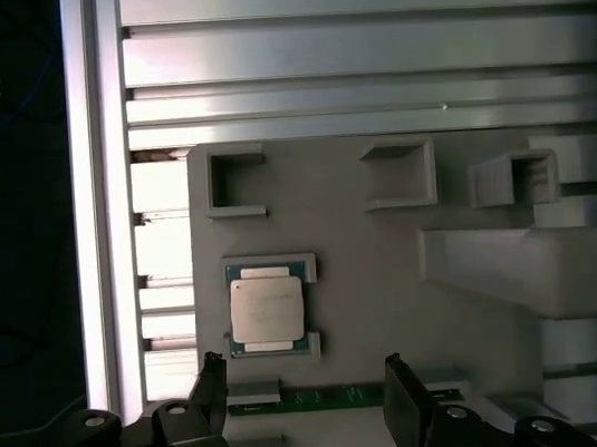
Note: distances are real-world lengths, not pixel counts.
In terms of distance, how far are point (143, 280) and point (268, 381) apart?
0.331 feet

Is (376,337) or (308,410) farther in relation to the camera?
(376,337)

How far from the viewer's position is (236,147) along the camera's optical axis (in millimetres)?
236

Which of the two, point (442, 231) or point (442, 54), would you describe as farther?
point (442, 54)

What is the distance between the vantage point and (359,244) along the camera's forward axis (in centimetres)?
27.7

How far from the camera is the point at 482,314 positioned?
0.282 m

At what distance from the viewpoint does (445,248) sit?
241mm

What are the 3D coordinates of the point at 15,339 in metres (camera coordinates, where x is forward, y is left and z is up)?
(1.055, 0.700, -0.287)

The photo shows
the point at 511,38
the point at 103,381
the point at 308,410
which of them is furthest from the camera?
the point at 511,38

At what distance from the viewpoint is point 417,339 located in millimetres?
279

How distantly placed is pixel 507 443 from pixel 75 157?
10.62 inches

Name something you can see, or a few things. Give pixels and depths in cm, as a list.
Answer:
- ribbed metal desk (352, 61): 28.5 cm
- grey fixture plate (374, 285): 27.7 cm

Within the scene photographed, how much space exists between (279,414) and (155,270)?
0.115 metres

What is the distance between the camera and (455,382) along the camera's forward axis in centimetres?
25.7

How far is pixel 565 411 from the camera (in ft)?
0.958

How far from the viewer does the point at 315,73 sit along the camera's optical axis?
0.929 feet

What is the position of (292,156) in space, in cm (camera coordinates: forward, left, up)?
(27.6, 0.4, 4.2)

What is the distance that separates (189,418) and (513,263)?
124 mm
